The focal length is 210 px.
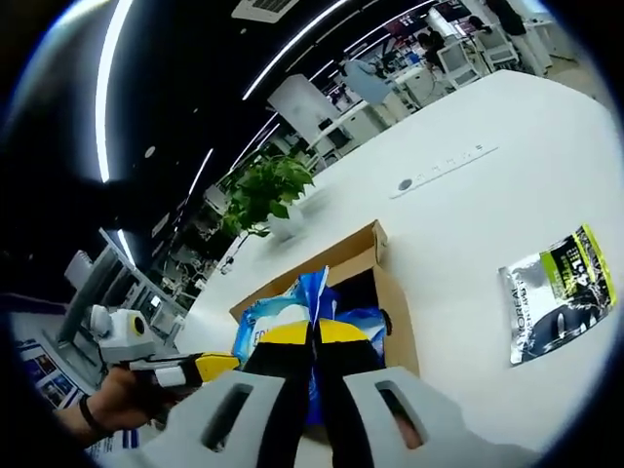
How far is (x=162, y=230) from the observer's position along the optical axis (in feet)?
16.64

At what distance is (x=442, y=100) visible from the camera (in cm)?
62.6

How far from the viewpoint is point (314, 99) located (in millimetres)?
4740

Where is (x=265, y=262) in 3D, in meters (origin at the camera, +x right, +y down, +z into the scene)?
(-0.184, 0.126, 0.779)

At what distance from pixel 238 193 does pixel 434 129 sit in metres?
0.67

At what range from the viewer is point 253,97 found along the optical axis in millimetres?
4248

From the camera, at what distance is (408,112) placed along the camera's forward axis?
2.18 meters

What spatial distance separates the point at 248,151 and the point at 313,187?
5.47 m

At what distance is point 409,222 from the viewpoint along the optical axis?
361 mm

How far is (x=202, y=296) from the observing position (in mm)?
1287

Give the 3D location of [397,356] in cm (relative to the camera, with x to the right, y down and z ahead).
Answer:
(7.6, 11.4, 15.0)

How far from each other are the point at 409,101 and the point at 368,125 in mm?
757

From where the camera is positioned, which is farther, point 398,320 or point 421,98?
point 421,98

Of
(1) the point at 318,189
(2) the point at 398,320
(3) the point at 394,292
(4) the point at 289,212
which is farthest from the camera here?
(1) the point at 318,189

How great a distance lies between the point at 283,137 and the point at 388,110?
13.270 feet

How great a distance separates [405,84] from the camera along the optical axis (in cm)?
203.5

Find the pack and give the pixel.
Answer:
(269,327)

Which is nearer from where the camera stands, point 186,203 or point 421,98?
point 421,98

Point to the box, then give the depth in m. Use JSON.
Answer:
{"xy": [398, 317], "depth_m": 0.192}
